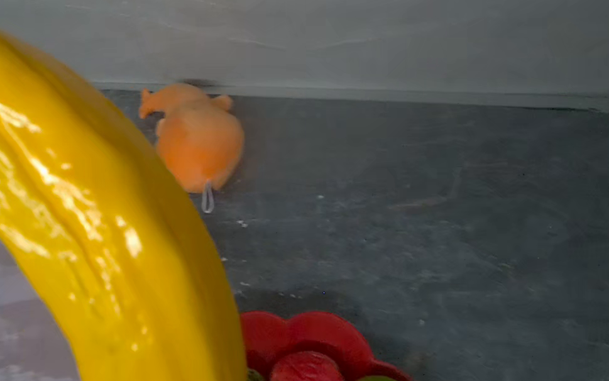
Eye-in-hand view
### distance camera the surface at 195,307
2.6 in

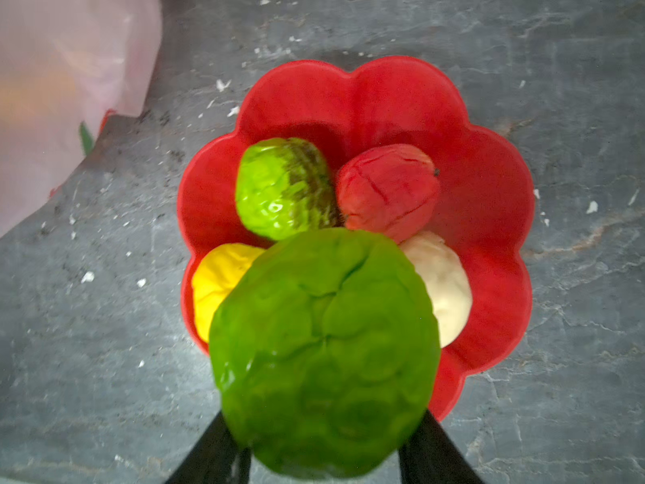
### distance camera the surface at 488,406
9.3 in

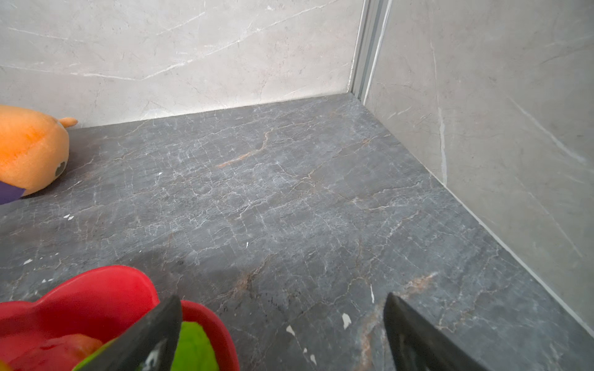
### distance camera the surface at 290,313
7.0 in

